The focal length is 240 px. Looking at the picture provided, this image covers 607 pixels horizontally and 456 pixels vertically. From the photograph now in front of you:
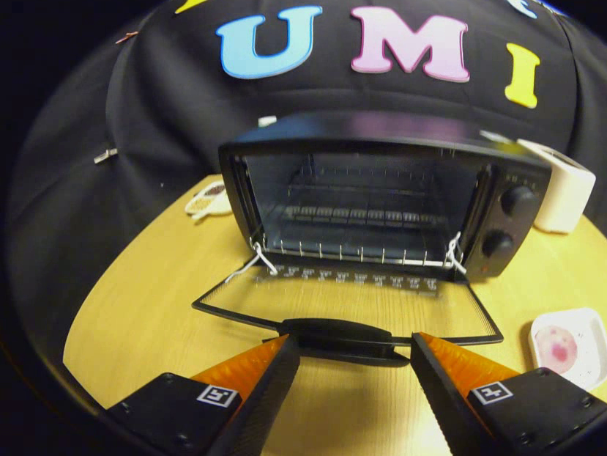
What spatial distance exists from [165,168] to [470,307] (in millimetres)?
943

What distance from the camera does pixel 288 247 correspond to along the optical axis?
11.76 inches

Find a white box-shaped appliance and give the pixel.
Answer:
[567,186]

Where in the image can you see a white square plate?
(589, 340)

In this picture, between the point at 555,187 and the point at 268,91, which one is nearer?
the point at 555,187

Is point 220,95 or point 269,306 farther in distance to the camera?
point 220,95

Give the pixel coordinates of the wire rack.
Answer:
[359, 219]

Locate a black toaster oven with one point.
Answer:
(388, 193)

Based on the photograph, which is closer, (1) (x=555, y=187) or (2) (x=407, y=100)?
(1) (x=555, y=187)

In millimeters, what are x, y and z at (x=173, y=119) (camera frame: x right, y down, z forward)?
(-470, -417, 653)

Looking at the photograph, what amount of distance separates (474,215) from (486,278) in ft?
0.438

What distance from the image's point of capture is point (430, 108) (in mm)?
568

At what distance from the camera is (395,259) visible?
255mm

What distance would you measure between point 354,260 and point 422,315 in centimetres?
10.8

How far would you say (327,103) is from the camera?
2.053ft

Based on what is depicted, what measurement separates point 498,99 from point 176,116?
1.063 meters

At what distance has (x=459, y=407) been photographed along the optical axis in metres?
0.048

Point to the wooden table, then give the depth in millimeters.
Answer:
[161,289], 331 millimeters

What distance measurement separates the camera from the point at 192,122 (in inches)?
26.50

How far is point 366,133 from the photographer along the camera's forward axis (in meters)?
0.198

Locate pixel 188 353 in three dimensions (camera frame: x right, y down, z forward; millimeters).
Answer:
(-150, 165, 227)

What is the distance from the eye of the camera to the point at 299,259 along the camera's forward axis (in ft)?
0.964
